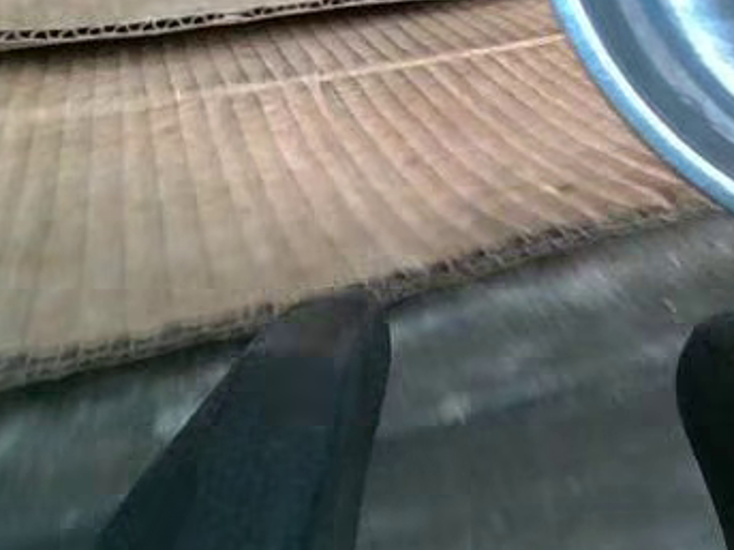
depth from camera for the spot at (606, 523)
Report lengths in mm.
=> I'd estimate 171 millimetres.
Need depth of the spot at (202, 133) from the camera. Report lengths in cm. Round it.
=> I'd say 25 centimetres.
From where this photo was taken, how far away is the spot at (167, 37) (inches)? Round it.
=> It's about 13 inches away.
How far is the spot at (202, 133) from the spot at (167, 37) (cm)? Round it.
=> Around 11 centimetres, point to point.
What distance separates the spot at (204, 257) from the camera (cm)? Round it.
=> Estimated at 18 centimetres.
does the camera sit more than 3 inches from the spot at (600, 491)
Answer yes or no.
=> yes
